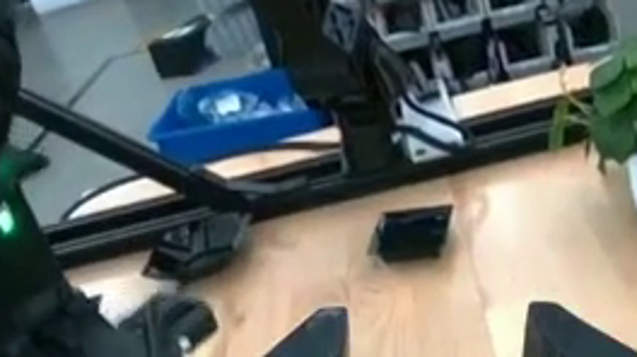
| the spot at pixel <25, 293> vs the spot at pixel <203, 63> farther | spot at pixel <203, 63> |
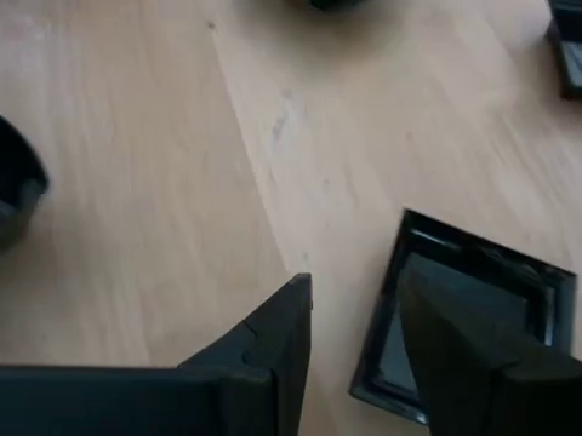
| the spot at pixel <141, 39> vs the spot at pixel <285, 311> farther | spot at pixel <141, 39> |
